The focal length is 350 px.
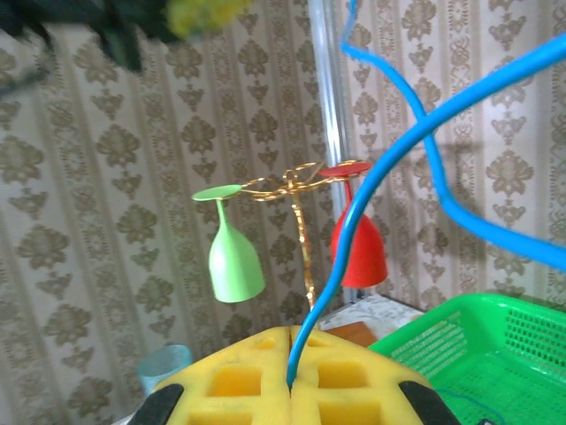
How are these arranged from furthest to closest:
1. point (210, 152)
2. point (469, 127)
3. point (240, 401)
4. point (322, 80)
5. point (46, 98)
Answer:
point (322, 80), point (210, 152), point (469, 127), point (46, 98), point (240, 401)

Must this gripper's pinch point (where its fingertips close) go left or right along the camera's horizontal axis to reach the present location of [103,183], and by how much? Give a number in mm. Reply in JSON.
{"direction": "left", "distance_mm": 301}

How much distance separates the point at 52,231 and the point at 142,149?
7.52 inches

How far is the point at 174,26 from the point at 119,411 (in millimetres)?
672

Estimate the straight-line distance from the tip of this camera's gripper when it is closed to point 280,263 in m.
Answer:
0.684

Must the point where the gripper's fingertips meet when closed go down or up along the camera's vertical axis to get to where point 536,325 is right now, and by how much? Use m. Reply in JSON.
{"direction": "down", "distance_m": 0.131}

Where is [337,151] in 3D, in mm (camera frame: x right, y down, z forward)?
(118, -138, 791)

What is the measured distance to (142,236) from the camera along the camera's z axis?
60.8 cm

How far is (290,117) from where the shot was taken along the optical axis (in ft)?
2.450

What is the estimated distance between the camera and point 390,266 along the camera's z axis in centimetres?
79.1

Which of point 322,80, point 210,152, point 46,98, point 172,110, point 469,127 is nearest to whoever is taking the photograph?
point 46,98

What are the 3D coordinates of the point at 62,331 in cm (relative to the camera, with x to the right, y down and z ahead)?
(-36.2, 19.3, 55.4)

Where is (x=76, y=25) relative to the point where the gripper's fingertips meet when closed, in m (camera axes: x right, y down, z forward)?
(-0.108, -0.131, 0.082)

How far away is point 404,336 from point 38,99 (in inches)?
25.20

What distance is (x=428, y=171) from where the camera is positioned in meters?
0.650

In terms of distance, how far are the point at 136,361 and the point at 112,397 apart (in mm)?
69

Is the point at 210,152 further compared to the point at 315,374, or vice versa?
the point at 210,152

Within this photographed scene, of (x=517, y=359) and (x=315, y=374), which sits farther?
(x=517, y=359)

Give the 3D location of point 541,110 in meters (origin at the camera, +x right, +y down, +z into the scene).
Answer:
(0.357, -0.142, 0.475)

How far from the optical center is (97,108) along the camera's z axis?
0.550 m

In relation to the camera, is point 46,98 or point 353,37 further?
point 353,37

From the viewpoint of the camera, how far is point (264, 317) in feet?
2.506

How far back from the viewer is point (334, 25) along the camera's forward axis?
2.428 ft

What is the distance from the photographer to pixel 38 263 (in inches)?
20.75

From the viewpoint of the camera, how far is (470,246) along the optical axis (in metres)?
0.614

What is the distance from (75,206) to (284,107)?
438mm

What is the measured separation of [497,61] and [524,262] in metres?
0.312
